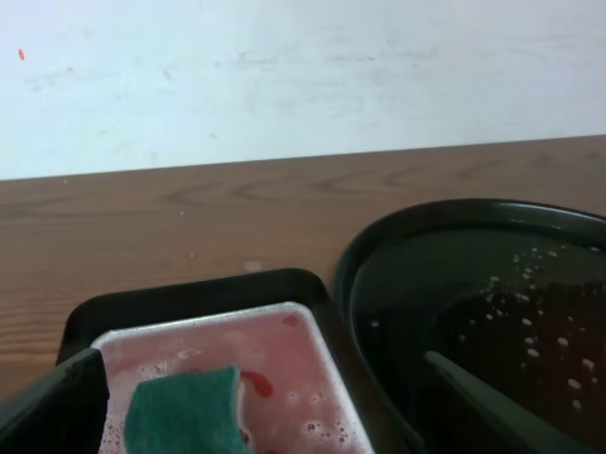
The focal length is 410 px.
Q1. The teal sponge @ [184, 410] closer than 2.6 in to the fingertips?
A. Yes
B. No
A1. B

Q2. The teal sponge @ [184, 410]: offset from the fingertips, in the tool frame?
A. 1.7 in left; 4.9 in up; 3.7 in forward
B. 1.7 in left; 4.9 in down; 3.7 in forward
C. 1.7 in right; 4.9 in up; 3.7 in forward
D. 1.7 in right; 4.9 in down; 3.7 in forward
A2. B

